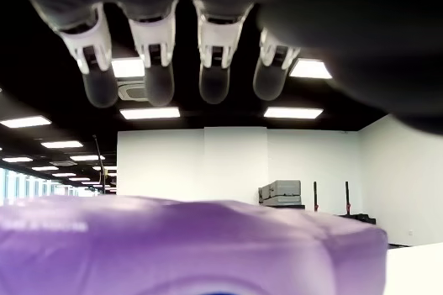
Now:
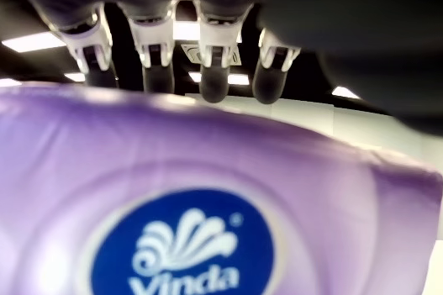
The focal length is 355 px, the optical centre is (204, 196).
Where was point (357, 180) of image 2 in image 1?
[317, 260]
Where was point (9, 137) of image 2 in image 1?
[47, 275]
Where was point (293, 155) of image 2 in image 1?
[268, 254]
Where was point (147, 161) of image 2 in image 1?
[163, 282]
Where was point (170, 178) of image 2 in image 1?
[182, 291]
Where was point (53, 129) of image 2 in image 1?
[86, 265]
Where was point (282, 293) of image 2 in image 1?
out of view
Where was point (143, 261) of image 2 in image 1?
out of view
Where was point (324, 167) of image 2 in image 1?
[291, 258]
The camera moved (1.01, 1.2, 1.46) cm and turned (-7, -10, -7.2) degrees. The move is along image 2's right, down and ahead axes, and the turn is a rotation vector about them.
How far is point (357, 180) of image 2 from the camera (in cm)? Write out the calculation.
Same point in image 1: (317, 260)
Lens distortion: too large to triangulate
Estimated depth ≈ 5.5 cm
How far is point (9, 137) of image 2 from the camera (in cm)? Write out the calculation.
Same point in image 1: (47, 275)
Lens distortion: too large to triangulate
Estimated depth ≈ 4.3 cm
